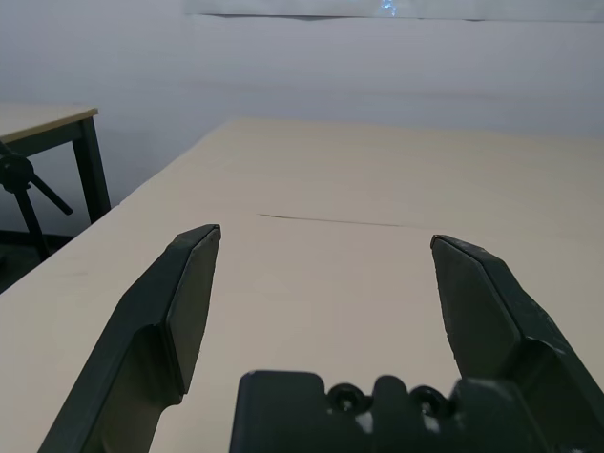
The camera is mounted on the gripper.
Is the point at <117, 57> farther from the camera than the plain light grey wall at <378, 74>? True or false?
true
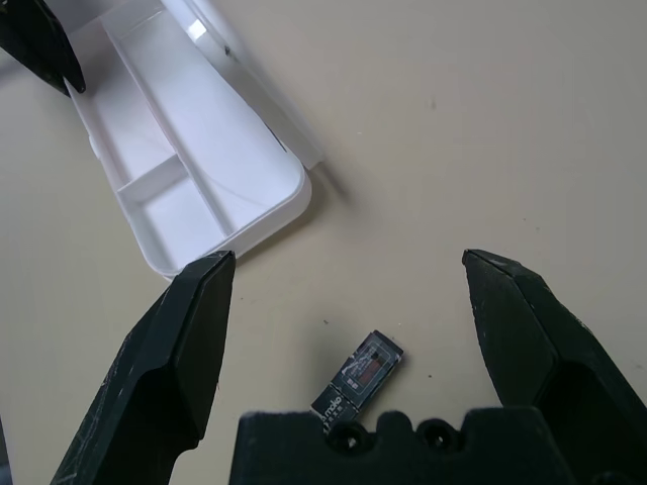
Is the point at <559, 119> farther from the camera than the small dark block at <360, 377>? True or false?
true
